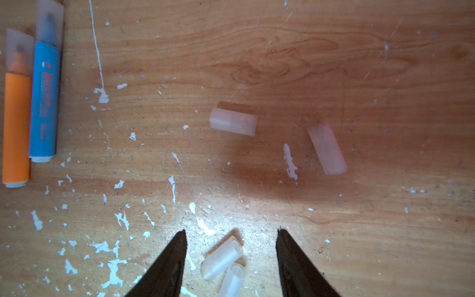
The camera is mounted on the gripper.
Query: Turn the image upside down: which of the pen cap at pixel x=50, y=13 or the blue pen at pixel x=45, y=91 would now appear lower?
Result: the pen cap
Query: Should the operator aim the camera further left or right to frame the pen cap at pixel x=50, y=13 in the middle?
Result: left
